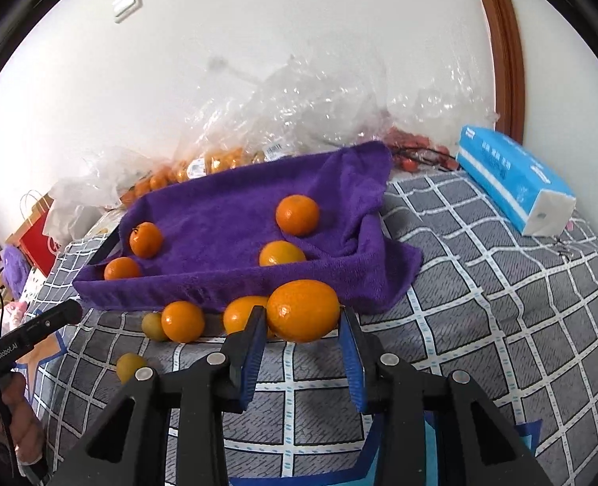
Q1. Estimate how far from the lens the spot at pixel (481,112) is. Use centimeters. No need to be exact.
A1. Roughly 28 cm

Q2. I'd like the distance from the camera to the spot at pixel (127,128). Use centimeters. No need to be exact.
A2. Roughly 45 cm

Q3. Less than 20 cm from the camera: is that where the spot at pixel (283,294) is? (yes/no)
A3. Yes

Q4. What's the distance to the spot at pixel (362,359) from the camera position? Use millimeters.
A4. Roughly 76 mm

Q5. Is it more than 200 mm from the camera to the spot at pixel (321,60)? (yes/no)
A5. Yes

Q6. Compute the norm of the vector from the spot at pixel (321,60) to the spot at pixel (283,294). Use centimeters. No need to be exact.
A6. Roughly 28 cm

